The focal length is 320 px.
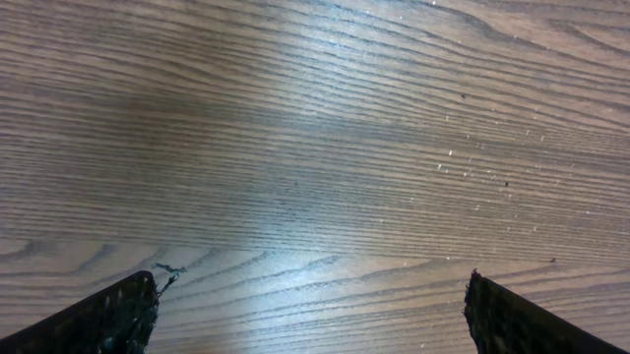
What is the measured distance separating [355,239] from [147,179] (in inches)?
5.26

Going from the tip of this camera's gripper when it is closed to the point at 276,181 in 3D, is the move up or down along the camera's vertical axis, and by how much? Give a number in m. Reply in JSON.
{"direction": "up", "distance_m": 0.031}

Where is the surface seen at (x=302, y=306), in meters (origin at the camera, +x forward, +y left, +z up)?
(0.227, 0.010, -0.092)

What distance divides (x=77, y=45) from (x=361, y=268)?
0.208 m

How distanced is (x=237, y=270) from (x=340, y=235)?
2.80 inches

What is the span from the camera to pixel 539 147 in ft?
0.696

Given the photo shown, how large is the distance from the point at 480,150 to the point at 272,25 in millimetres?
149

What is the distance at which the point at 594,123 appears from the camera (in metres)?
0.212

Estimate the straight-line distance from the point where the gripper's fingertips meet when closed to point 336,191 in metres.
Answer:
0.109

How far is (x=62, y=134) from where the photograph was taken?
0.167 metres

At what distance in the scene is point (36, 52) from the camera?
6.04 inches

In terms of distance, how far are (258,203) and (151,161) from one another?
0.212 ft

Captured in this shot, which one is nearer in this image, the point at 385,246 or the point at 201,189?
the point at 201,189

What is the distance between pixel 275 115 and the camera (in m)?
0.180

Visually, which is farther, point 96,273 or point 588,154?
point 588,154

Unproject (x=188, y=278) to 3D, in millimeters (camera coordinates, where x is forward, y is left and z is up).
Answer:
(206, 83, -66)

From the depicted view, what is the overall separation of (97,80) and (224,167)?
0.252 feet

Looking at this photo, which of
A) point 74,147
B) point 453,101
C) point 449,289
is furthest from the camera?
point 449,289

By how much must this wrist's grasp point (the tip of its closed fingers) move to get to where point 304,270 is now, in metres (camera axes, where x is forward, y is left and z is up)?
(0.122, 0.007, -0.030)

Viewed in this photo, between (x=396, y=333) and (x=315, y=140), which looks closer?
(x=315, y=140)

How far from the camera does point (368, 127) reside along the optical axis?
0.190 metres

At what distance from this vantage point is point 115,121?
0.553 feet

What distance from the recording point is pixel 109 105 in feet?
0.543

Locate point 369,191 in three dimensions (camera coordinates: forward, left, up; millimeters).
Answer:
(204, -34, -9)

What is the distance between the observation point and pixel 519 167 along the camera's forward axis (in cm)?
21.5

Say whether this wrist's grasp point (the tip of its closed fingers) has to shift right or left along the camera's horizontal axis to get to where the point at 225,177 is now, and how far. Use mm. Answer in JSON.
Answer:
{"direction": "left", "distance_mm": 52}

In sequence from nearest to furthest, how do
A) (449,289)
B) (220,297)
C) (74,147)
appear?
(74,147), (220,297), (449,289)
